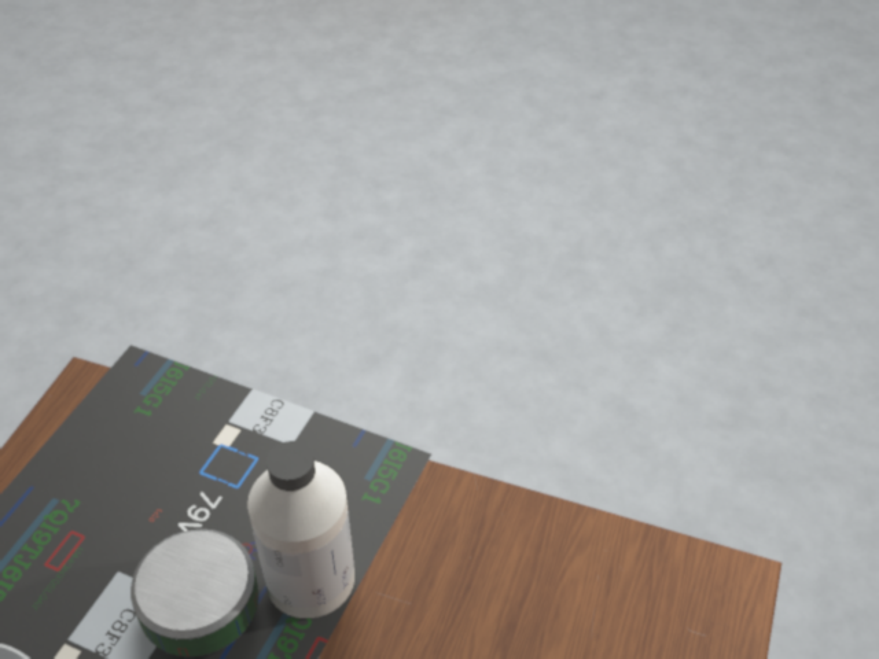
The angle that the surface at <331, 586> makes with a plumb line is 0°.
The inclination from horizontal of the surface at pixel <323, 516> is 56°.
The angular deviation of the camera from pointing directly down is 43°.
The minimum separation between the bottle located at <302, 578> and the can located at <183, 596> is 0.5 cm.
